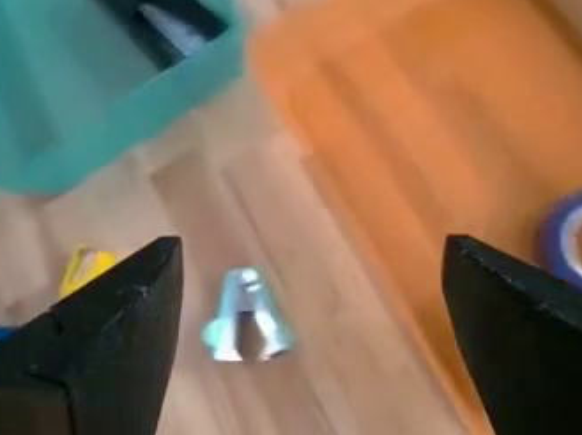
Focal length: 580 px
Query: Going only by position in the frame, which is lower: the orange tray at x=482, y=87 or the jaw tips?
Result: In the frame, the jaw tips appear lower than the orange tray at x=482, y=87.
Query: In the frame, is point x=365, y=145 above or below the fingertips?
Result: In the frame, point x=365, y=145 is above the fingertips.
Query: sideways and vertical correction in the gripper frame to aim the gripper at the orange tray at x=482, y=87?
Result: It's 12.4 cm right and 2.8 cm down in the gripper's frame.
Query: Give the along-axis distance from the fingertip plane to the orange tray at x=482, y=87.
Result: 25.6 cm more.
